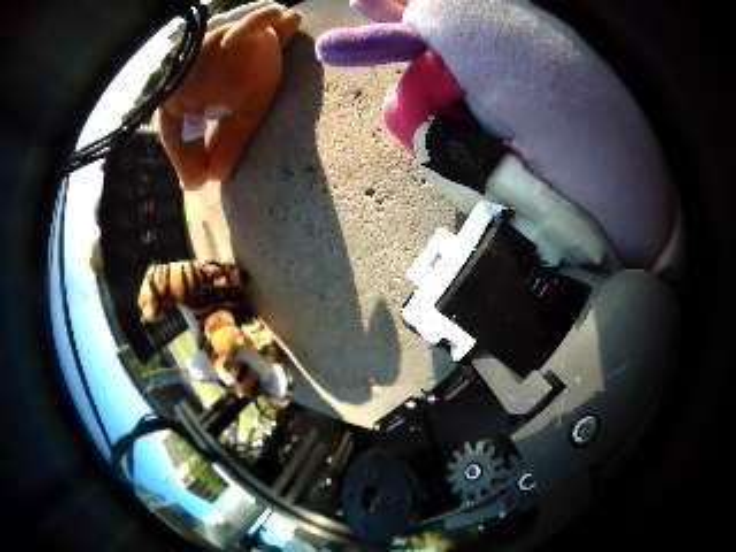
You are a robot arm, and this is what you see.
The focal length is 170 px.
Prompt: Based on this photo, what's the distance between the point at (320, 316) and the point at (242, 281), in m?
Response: 0.082m

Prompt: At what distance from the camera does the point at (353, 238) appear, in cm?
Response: 9.9cm

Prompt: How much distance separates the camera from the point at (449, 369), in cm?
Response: 10.8cm

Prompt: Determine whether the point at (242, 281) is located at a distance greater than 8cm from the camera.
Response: yes

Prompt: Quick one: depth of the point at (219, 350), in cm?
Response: 9.4cm

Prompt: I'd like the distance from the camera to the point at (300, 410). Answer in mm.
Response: 361mm

